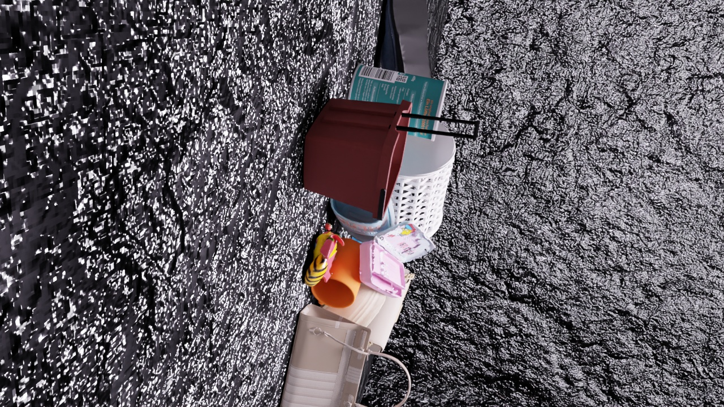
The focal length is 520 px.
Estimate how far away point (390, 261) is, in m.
0.89
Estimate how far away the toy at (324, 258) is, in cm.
82.0
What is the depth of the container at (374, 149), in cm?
67.2
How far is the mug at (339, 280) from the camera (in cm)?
90.9
